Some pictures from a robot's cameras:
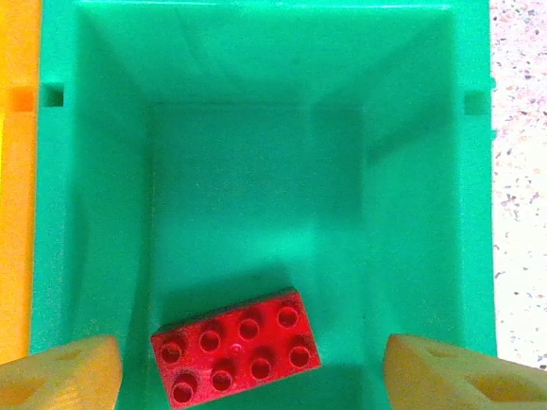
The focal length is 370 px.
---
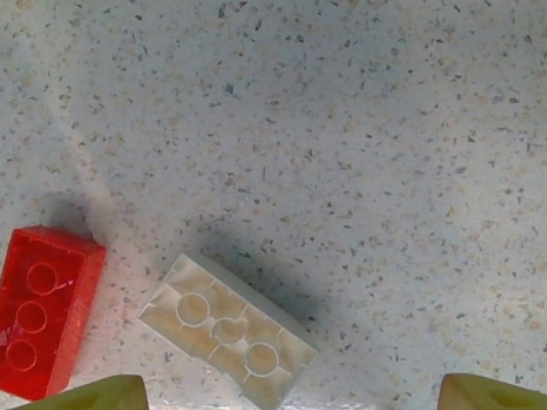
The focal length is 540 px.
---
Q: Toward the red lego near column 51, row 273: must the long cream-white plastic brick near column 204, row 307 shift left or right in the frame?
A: left
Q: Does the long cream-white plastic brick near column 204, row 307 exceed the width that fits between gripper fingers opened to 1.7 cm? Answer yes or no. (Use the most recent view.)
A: yes
